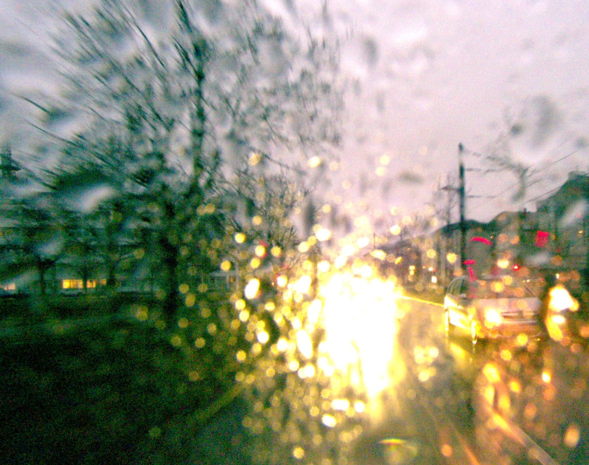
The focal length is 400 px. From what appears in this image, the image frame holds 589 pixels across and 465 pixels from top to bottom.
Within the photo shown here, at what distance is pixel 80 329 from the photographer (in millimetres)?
15882

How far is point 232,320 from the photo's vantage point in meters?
17.3

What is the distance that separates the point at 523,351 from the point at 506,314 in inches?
36.4

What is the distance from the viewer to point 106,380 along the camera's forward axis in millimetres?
7215

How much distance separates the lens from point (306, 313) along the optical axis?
1996 cm

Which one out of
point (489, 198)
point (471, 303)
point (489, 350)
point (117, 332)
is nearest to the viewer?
point (489, 350)

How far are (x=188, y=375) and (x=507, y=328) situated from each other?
690 cm

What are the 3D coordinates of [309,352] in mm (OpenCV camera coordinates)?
(414, 2857, 9387)

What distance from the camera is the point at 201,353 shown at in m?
9.60

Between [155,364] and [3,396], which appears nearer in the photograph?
[3,396]

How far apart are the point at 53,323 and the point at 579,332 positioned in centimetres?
1987

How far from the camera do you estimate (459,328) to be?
31.4ft

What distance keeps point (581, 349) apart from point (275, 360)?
6505 mm

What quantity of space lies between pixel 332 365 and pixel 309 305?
732 inches

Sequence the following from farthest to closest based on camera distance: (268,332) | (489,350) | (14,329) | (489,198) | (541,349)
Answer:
(489,198) → (14,329) → (268,332) → (489,350) → (541,349)

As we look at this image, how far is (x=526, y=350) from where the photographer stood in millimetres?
8160

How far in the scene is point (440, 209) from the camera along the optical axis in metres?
23.7

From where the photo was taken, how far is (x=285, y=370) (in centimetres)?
770

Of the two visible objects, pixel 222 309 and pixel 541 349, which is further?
pixel 222 309

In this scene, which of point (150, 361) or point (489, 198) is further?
point (489, 198)

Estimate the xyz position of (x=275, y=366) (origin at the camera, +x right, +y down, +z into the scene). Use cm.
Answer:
(-32, 275, 824)

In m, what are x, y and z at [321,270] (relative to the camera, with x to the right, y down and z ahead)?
(3.52, 4.42, 46.24)

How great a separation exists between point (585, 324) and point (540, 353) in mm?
4096
